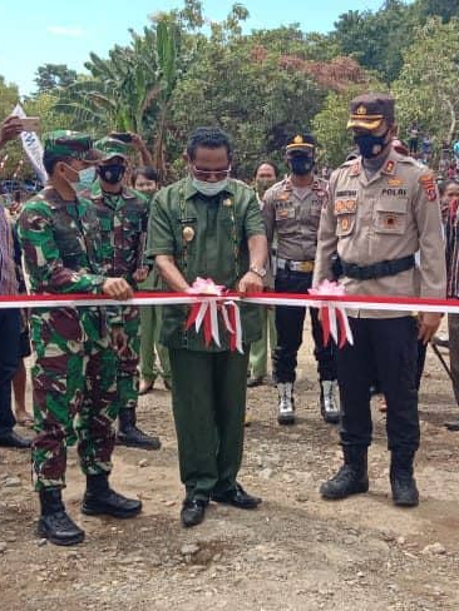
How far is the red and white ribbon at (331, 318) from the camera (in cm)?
457.0
